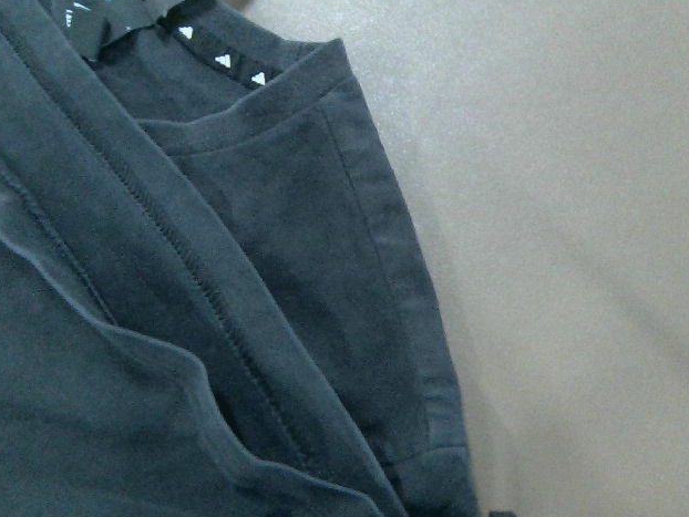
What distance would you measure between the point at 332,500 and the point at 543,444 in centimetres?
6.9

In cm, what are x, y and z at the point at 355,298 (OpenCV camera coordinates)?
(0.4, 1.4, 18.0)

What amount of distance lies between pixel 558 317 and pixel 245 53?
158 mm

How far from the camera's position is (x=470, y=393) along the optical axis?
0.17m

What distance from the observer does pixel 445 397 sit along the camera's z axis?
0.17 metres

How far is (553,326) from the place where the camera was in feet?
0.55

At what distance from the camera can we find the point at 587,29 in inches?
7.25

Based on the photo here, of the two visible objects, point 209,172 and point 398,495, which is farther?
point 209,172

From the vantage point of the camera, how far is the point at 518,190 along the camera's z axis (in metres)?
0.18

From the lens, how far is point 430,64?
0.636 feet

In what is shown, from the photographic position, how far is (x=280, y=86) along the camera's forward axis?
0.648ft

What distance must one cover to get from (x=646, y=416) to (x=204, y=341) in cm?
14.5

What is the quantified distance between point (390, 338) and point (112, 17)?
188 mm

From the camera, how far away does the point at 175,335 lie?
0.611 ft

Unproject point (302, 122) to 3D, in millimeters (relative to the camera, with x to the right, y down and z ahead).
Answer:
(-16, -52, 197)

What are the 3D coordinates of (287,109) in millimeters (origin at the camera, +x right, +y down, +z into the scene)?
(-22, -58, 198)

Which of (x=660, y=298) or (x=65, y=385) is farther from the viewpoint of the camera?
(x=65, y=385)

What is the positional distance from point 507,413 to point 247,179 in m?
0.12

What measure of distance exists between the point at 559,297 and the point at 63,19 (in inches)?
9.36

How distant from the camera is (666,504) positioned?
0.489 feet
